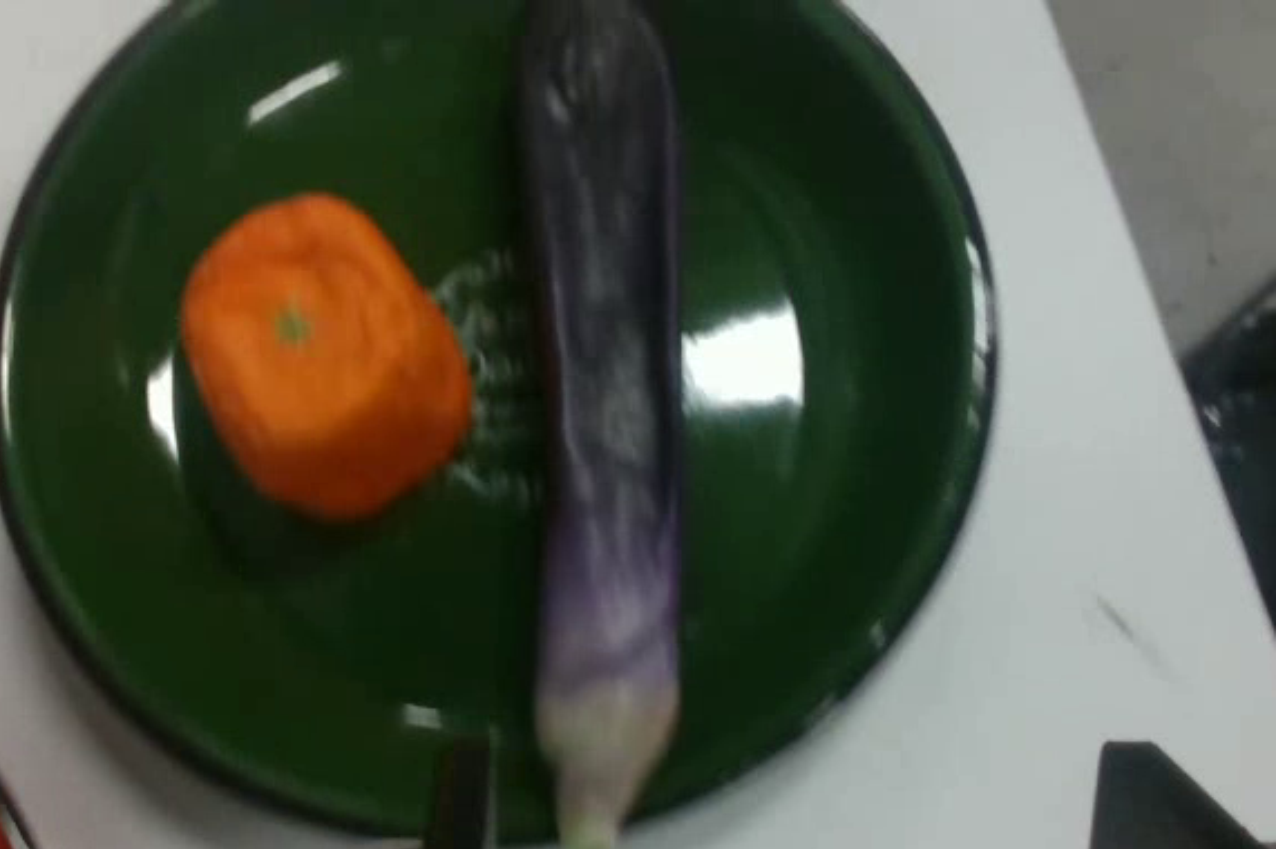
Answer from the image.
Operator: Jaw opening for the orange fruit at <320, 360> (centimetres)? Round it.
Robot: 5 centimetres
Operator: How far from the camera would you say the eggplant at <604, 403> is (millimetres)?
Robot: 287 millimetres
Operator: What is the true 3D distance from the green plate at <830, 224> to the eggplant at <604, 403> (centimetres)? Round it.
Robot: 8 centimetres
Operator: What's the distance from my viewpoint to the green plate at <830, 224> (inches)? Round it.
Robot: 13 inches
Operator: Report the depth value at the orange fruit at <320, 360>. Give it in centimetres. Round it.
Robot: 28 centimetres
